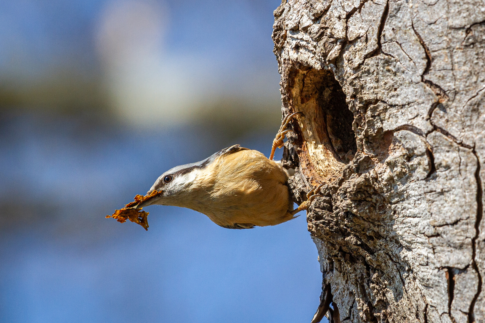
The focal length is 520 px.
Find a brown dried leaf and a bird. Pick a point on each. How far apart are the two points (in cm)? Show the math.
Brown dried leaf: at (134, 211), depth ≈ 31.9 cm
Bird: at (232, 188), depth ≈ 30.9 cm
Gap in the image plane ≈ 6.2 cm
Depth gap = 31.9 − 30.9 = 1.0 cm
Distance = √(gap in the image plane² + depth gap²) = √(6.2² + 1.0²) = 6.3 cm
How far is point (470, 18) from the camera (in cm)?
19.8
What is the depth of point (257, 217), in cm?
31.8
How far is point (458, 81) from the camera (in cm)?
20.1
